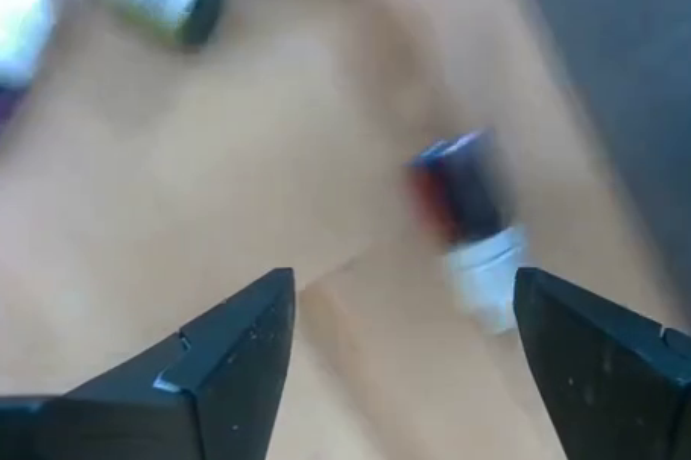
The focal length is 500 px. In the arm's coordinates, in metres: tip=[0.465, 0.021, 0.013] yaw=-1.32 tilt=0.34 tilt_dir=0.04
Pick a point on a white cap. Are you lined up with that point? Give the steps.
White cap: pixel (489, 274)
Going straight down, the gripper lands at: (403, 277)
Gap right in the picture ≈ 0.020 m
Gap up in the picture ≈ 0.002 m
Picture right, in the arm's axes = (cos(yaw), sin(yaw)) = (cos(-1.32), sin(-1.32)) = (0.248, -0.969)
Picture up, in the arm's axes = (-sin(yaw), cos(yaw)) = (0.969, 0.248)
Move = gap right * picture right + gap up * picture up = 0.020 * (0.248, -0.969) + 0.002 * (0.969, 0.248) = (0.007, -0.019) m
Goal = tip + move = (0.465, 0.021) + (0.007, -0.019) = (0.472, 0.002) m
Length of the move = sqrt(0.007^2 + (-0.019)^2) = 0.02025 m
Lined up (within 0.02 m)? 0.02025 >= 0.02, so no
